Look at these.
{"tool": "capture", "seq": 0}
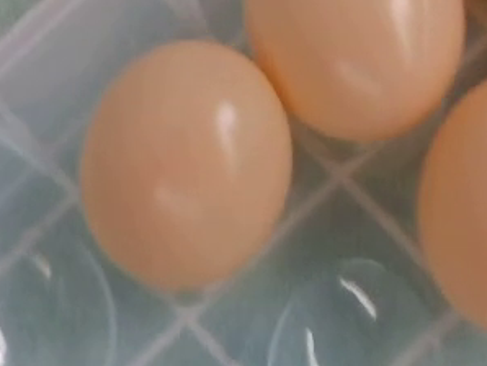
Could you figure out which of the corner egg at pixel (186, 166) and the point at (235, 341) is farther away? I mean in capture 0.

The point at (235, 341).

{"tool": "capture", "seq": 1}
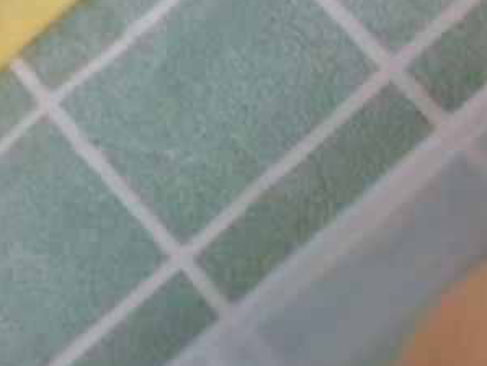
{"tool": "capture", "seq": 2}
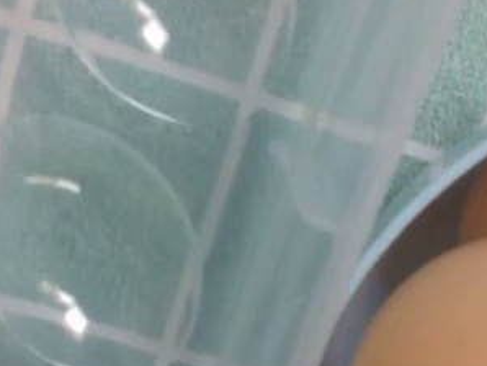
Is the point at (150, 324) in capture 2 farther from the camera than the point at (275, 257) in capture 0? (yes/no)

No.

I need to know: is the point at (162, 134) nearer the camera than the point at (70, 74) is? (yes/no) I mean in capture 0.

Yes.

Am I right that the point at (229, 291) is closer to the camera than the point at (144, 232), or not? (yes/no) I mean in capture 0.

No.

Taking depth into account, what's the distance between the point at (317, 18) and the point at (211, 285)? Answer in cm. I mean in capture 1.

4.7 centimeters.

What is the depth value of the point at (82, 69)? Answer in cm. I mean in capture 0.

23.6 centimeters.

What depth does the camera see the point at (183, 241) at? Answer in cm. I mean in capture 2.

18.1 centimeters.

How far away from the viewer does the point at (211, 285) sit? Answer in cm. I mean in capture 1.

16.1 centimeters.

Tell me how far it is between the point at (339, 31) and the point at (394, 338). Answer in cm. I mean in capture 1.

5.1 centimeters.

